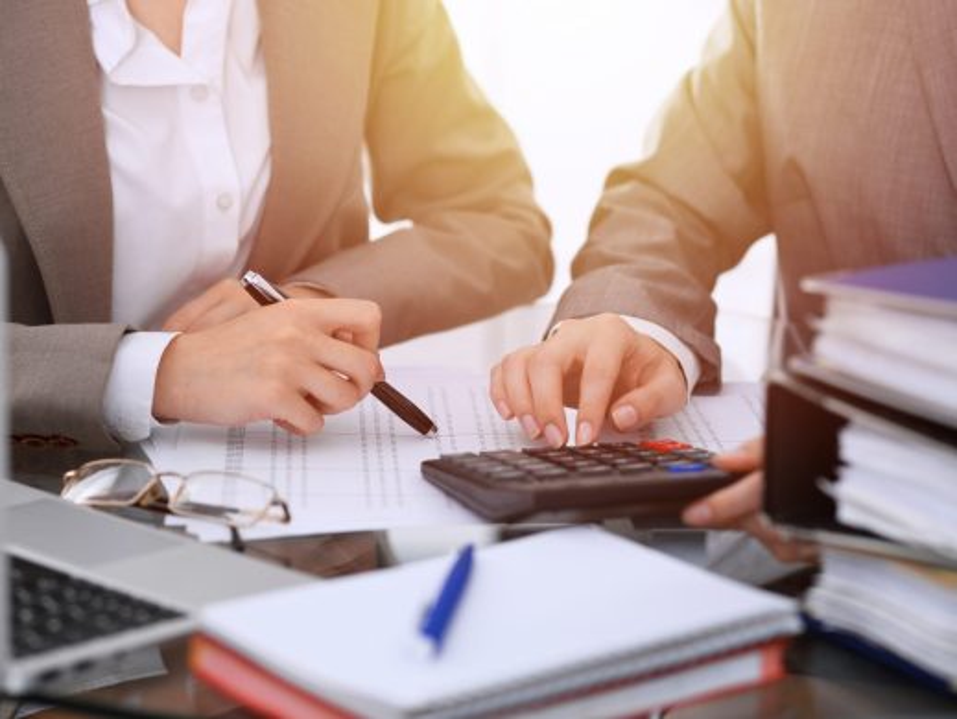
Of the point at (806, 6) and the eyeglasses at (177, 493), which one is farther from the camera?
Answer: The point at (806, 6).
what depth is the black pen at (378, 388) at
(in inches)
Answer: 48.8 inches.
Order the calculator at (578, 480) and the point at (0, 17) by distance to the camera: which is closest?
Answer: The calculator at (578, 480).
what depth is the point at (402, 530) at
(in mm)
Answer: 1015 millimeters.
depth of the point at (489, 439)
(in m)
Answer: 1.204 meters.
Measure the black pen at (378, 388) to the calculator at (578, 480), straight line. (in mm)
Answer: 265 millimeters.
